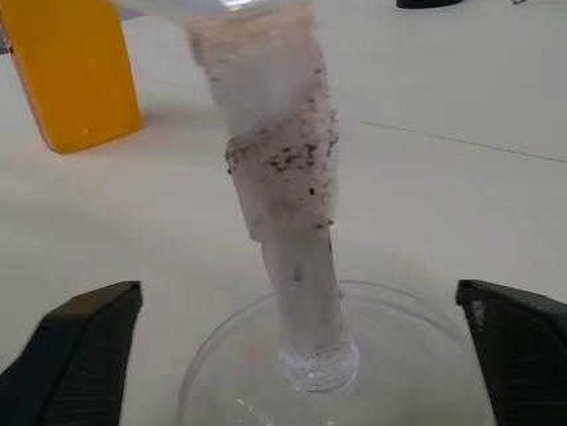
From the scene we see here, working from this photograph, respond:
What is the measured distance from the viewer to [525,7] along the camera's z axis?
450 mm

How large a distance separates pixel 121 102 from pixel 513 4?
351 millimetres

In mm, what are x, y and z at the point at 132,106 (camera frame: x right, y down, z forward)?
(-87, -61, 298)

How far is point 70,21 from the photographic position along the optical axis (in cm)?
26.0

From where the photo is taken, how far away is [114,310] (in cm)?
8.2

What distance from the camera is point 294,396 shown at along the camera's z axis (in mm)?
114

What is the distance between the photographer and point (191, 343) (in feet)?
0.436

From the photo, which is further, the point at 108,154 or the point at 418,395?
the point at 108,154

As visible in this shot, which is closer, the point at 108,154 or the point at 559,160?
the point at 559,160

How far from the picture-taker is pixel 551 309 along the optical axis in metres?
0.077

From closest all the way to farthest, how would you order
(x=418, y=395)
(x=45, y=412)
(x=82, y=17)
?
(x=45, y=412), (x=418, y=395), (x=82, y=17)

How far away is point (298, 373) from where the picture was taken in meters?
0.115

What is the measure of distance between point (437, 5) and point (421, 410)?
1.539 feet

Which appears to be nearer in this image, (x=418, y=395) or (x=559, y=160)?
(x=418, y=395)

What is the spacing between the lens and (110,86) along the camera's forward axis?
11.19 inches

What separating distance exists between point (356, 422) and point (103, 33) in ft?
0.793

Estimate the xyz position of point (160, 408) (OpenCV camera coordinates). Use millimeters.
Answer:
(-29, 45, 116)

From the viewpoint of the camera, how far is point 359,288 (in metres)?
0.145

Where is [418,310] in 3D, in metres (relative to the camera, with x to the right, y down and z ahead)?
(0.034, 0.025, 0.133)

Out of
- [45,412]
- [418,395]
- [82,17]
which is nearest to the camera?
[45,412]

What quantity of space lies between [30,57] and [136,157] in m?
0.070

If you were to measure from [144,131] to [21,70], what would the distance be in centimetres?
7.4

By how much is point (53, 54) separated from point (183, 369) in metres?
0.202
